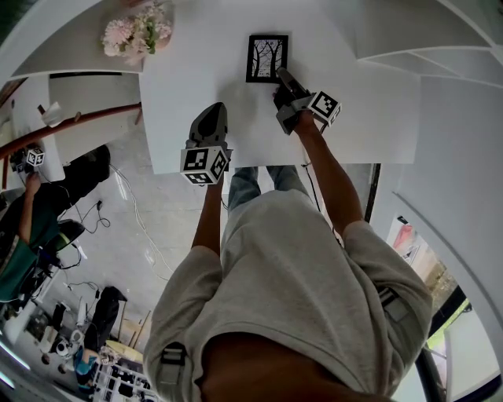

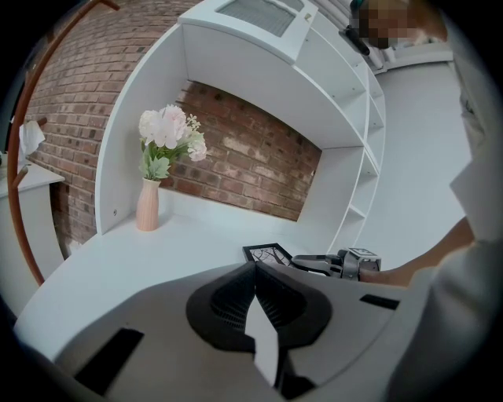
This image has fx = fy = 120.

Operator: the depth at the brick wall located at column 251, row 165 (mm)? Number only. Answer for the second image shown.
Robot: 525
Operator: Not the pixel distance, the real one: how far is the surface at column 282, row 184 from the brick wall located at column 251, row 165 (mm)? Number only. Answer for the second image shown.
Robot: 190
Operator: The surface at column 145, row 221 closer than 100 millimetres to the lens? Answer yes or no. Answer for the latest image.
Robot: No
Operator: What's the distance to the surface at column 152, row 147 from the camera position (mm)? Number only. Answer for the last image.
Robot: 170
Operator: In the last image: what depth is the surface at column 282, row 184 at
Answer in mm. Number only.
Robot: 607
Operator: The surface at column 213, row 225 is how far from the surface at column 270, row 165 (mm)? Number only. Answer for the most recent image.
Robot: 377
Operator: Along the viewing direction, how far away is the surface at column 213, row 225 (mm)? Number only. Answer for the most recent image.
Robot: 423
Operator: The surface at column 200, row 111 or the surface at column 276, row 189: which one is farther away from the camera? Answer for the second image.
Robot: surface at column 276, row 189
